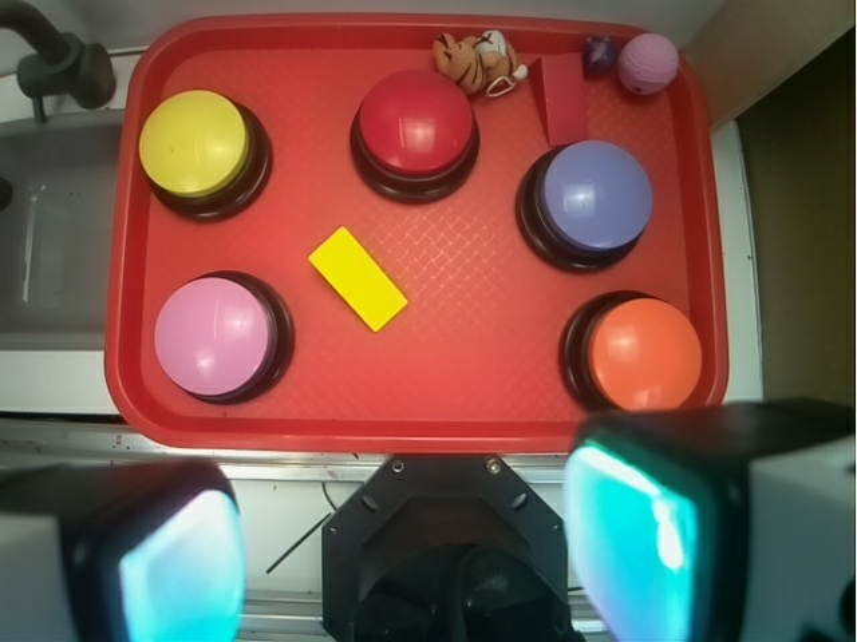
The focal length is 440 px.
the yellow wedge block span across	31 millimetres.
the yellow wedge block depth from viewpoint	276 millimetres.
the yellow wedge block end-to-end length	64 millimetres.
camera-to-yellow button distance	261 millimetres.
